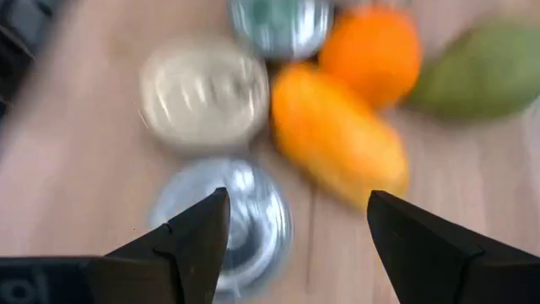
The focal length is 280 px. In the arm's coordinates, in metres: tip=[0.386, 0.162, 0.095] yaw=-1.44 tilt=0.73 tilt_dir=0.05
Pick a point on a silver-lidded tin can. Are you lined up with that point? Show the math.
Silver-lidded tin can: pixel (259, 241)
Where the gripper would land, going straight down: (281, 220)
Gap right in the image ≈ -0.013 m
Gap up in the image ≈ -0.012 m
Image right, in the arm's axes = (cos(yaw), sin(yaw)) = (cos(-1.44), sin(-1.44)) = (0.130, -0.991)
Image up, in the arm's axes = (-sin(yaw), cos(yaw)) = (0.991, 0.130)
Move = gap right × image right + gap up × image up = -0.013 × (0.130, -0.991) + (-0.012) × (0.991, 0.130) = (-0.014, 0.011) m
Goal = tip + move = (0.386, 0.162) + (-0.014, 0.011) = (0.372, 0.173) m
Length of the move = √((-0.014)² + 0.011²) = 0.018 m
Lined up (within 0.02 m)? 0.018 < 0.02, so yes
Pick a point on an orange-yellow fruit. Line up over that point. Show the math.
Orange-yellow fruit: pixel (334, 138)
Where the gripper would land, going straight down: (281, 220)
Gap right in the image ≈ 0.031 m
Gap up in the image ≈ 0.046 m
Image right, in the arm's axes = (cos(yaw), sin(yaw)) = (cos(-1.44), sin(-1.44)) = (0.130, -0.991)
Image up, in the arm's axes = (-sin(yaw), cos(yaw)) = (0.991, 0.130)
Move = gap right × image right + gap up × image up = 0.031 × (0.130, -0.991) + 0.046 × (0.991, 0.130) = (0.050, -0.025) m
Goal = tip + move = (0.386, 0.162) + (0.050, -0.025) = (0.436, 0.137) m
Length of the move = √(0.050² + (-0.025)²) = 0.056 m
Lined up before moving (within 0.02 m)? 0.056 ≥ 0.02, so no
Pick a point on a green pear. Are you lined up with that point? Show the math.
Green pear: pixel (478, 84)
Where the gripper would land, going straight down: (281, 220)
Gap right in the image ≈ 0.138 m
Gap up in the image ≈ 0.093 m
Image right, in the arm's axes = (cos(yaw), sin(yaw)) = (cos(-1.44), sin(-1.44)) = (0.130, -0.991)
Image up, in the arm's axes = (-sin(yaw), cos(yaw)) = (0.991, 0.130)
Move = gap right × image right + gap up × image up = 0.138 × (0.130, -0.991) + 0.093 × (0.991, 0.130) = (0.110, -0.125) m
Goal = tip + move = (0.386, 0.162) + (0.110, -0.125) = (0.496, 0.037) m
Length of the move = √(0.110² + (-0.125)²) = 0.167 m
Lined up (within 0.02 m)? 0.167 ≥ 0.02, so no
